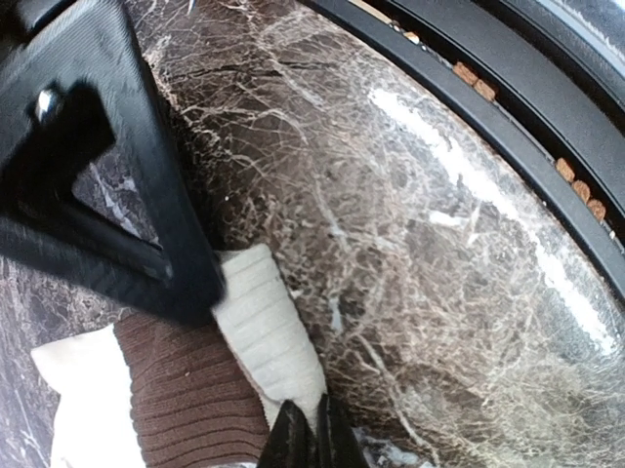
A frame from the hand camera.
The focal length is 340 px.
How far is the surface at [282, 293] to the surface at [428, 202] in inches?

2.0 inches.

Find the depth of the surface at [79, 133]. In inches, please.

3.4 inches.

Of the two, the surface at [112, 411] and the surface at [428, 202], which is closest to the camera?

The surface at [428, 202].

